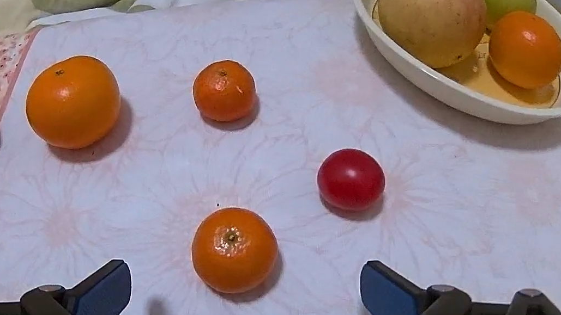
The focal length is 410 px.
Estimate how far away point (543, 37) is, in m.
0.204
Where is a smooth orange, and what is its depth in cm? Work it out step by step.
Pixel: (235, 251)
Edges: (203, 220), (264, 281)
Span in the image = sqrt((264 - 203)**2 + (281 - 220)**2) = 86 px
Actual span ~ 3.6 cm
Distance = focal length * actual span / span in the image = 410 * 3.6 / 86 = 17.2 cm
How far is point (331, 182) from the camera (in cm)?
18.9
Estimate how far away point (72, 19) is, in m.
0.620
